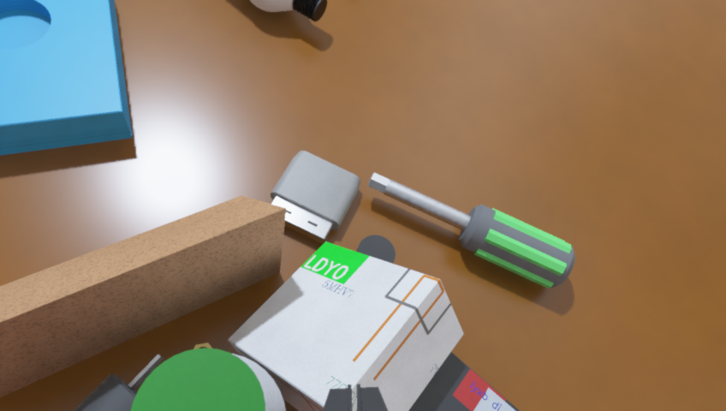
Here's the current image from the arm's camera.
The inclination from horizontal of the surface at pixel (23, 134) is 90°.
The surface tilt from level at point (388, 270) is 42°.
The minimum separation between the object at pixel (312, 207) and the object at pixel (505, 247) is 0.5 centimetres.
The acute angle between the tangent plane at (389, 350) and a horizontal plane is 47°.
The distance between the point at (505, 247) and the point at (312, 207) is 10.3 centimetres.
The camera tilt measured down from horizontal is 60°.
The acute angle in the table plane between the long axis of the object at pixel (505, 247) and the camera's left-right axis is 23°.
